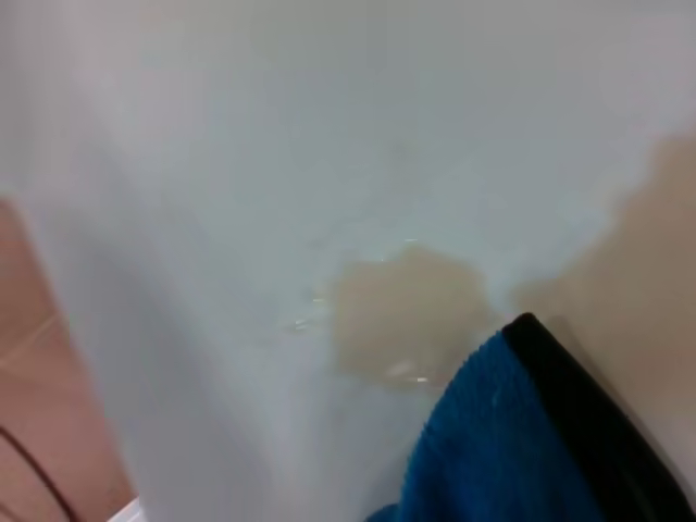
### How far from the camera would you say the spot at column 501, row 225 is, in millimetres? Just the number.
200

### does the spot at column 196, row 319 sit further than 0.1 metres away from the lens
Yes

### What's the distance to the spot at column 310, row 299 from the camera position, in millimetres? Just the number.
232

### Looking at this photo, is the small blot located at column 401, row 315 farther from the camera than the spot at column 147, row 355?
No

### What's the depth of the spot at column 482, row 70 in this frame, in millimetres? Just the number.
208

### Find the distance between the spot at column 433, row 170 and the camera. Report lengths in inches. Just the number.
8.3

